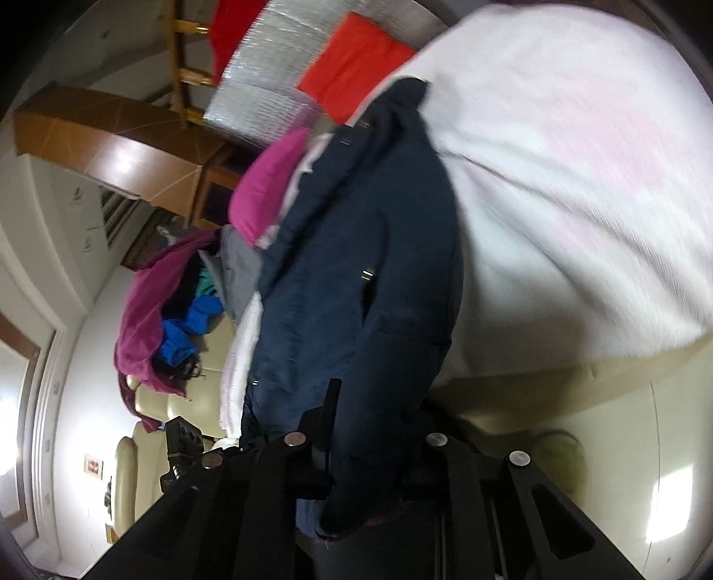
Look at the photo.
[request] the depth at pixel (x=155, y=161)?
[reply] 867 mm
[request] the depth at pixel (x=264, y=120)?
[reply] 956 mm
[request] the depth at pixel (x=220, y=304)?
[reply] 958 mm
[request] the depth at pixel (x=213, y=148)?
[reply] 1009 mm
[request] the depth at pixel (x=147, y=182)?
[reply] 959 mm
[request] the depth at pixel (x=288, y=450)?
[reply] 78 mm
